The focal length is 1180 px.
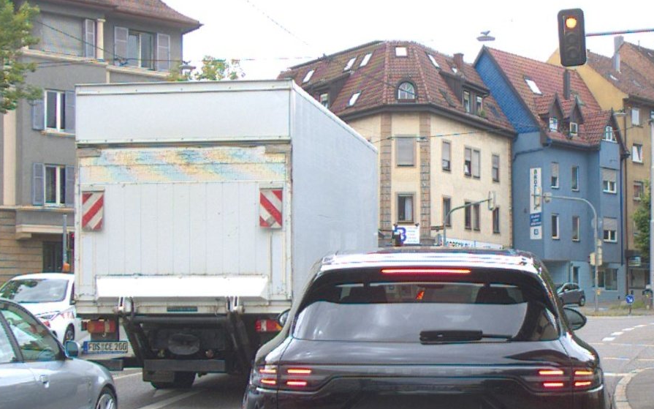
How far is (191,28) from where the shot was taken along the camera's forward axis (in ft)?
195

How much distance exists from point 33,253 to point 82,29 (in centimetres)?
1020

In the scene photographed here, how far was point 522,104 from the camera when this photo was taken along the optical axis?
78.7m

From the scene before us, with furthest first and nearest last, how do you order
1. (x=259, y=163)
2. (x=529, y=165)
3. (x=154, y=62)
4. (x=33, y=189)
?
1. (x=529, y=165)
2. (x=154, y=62)
3. (x=33, y=189)
4. (x=259, y=163)

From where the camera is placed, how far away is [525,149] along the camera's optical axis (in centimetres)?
7828

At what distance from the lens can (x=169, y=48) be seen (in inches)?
2331

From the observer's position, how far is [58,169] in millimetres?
54630

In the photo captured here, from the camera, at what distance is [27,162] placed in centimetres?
5373

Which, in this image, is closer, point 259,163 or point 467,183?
point 259,163

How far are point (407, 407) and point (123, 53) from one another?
5367 centimetres

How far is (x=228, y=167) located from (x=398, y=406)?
8.06 m

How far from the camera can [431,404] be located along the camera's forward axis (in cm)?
544

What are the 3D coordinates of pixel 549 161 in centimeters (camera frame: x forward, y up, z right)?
(7802, 276, 1480)

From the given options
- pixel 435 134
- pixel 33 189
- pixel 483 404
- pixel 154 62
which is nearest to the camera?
pixel 483 404

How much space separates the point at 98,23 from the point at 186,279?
4485cm

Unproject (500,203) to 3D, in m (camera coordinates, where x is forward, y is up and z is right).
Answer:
(76.98, 0.06, 11.35)

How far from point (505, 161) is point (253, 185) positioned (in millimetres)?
65945

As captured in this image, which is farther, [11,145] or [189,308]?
[11,145]

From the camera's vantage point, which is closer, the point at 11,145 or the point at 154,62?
the point at 11,145

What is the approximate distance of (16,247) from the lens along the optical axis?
53.9m

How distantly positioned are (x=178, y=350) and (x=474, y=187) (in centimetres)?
6181

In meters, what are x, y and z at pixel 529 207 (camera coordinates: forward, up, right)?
(77.86, -0.17, 13.46)

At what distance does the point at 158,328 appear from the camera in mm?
13627
